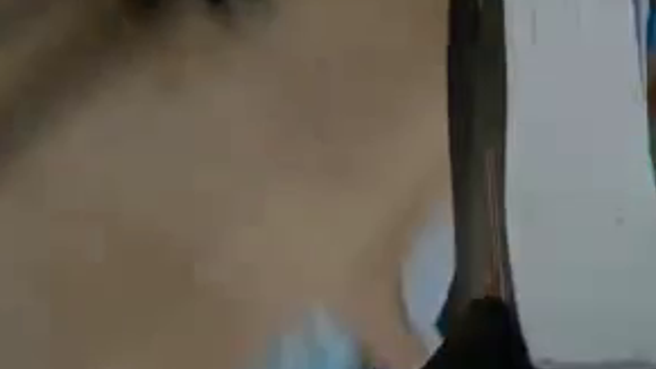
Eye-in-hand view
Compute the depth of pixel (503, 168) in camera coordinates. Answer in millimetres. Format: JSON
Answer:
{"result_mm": 84}
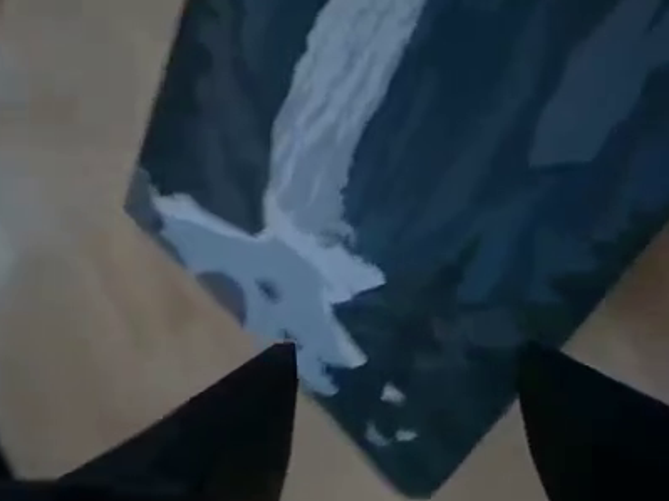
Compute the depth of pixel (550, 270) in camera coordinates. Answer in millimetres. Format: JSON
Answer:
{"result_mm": 137}
